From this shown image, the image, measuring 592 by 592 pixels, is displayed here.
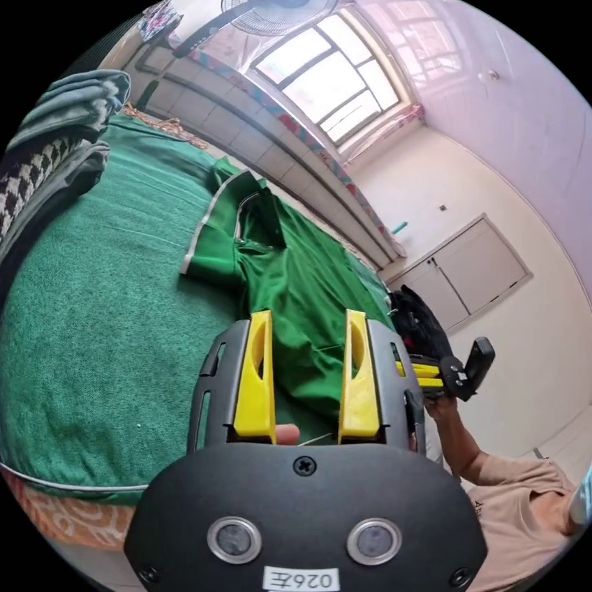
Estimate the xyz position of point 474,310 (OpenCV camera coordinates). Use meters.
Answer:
(3.525, 0.185, 2.889)

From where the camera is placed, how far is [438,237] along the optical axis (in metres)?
3.582

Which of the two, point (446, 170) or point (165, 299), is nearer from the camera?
point (165, 299)

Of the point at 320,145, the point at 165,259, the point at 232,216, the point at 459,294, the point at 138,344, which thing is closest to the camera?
the point at 138,344

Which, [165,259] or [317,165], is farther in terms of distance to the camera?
[317,165]

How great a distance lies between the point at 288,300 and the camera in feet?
2.095

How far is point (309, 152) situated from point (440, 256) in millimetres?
3422

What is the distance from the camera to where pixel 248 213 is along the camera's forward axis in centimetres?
76.1

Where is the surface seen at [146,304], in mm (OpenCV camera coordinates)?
(-283, 8, 312)

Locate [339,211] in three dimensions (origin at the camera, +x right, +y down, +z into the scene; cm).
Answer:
(63.0, -128.0, 276.7)

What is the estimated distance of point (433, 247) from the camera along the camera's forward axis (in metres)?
3.630

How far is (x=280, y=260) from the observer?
711 millimetres

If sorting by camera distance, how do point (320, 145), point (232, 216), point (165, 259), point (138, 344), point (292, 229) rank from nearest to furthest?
point (138, 344) → point (165, 259) → point (232, 216) → point (292, 229) → point (320, 145)

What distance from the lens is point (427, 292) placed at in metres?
3.616

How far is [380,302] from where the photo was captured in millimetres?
1558

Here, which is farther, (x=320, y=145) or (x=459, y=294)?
(x=459, y=294)

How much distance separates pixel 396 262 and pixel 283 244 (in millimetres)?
4180

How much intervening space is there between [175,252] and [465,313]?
4.505m

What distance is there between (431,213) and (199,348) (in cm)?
515.4

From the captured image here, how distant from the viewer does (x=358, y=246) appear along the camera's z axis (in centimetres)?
355.4

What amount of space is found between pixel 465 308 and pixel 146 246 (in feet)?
15.044

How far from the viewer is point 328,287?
923mm

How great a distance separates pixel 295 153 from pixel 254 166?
472mm
